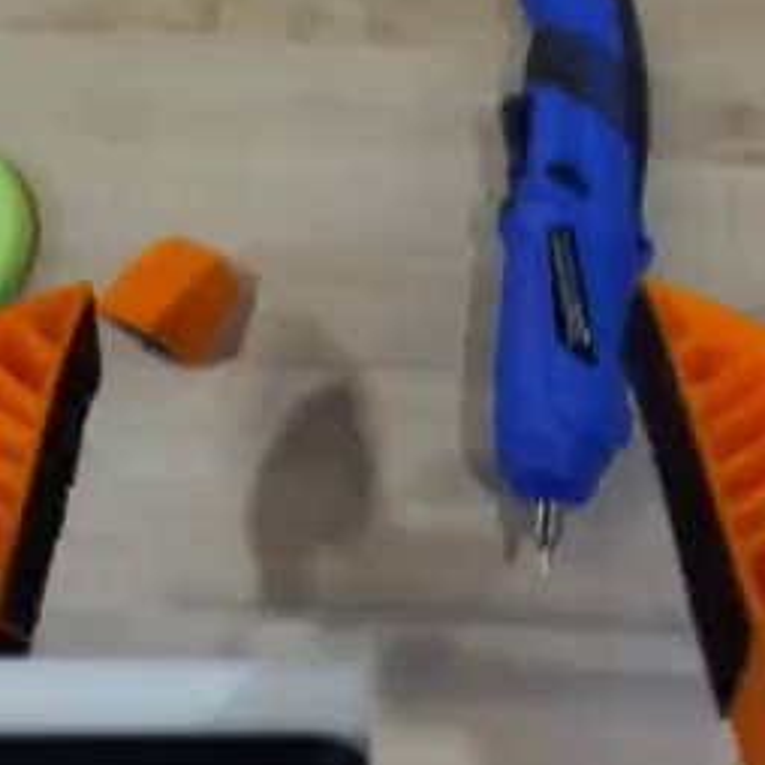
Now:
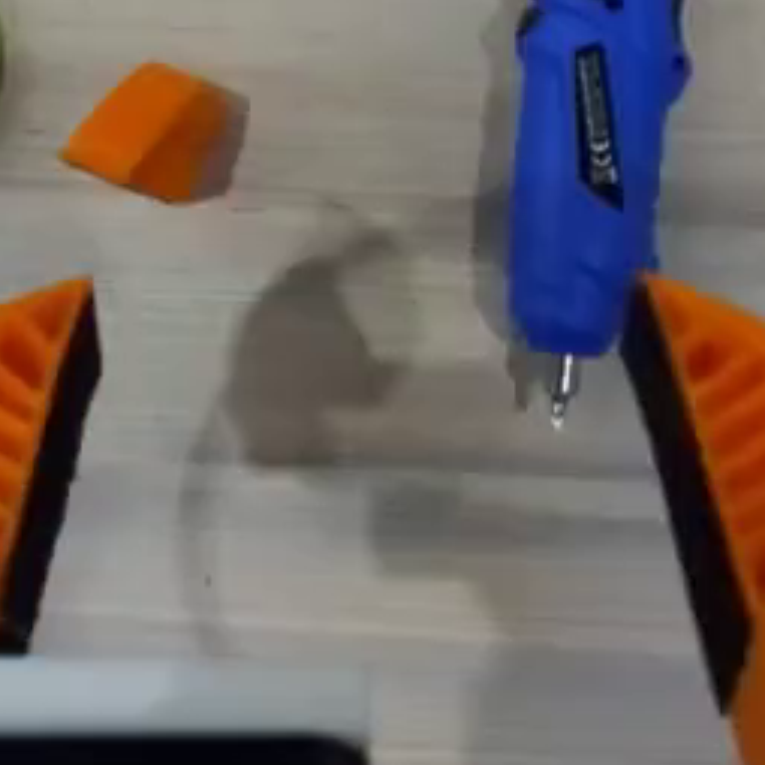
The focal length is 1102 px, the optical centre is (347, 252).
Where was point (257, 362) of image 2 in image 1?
[261, 520]
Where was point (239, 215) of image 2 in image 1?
[248, 379]
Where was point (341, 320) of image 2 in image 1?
[343, 472]
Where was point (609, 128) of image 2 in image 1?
[581, 295]
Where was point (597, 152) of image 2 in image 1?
[572, 316]
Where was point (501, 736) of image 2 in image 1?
out of view
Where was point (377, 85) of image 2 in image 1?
[375, 265]
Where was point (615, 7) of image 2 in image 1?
[583, 194]
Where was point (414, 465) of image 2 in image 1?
[409, 622]
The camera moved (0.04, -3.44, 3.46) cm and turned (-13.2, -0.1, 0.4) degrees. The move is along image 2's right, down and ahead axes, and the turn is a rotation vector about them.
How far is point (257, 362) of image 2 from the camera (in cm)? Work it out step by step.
Same point in image 1: (261, 520)
Lens distortion: small
With the camera's turn undone = (261, 520) rotated by (13.2, 0.1, -0.4) degrees = (266, 262)
Parallax in y = 262 - 362 = -100 px
Pixels from centre = 262 - 252 = 10 px
Depth = (focal length × move down - pixels from centre × move ahead) / parallax = (1102 × (-3.44) - 10 × 3.46) / (-100) = (-3790.88 - 34.6) / (-100) = -3825.48 / (-100) = 38.3 cm
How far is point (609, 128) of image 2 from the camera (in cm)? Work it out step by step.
Same point in image 1: (581, 295)
Lens distortion: small
With the camera's turn undone = (581, 295) rotated by (13.2, 0.1, -0.4) degrees = (587, 37)
Parallax in y = 37 - 128 = -91 px
Pixels from centre = 37 - 252 = -215 px
Depth = (focal length × move down - pixels from centre × move ahead) / parallax = (1102 × (-3.44) - (-215) × 3.46) / (-91) = (-3790.88 - (-743.9)) / (-91) = -3046.98 / (-91) = 33.5 cm
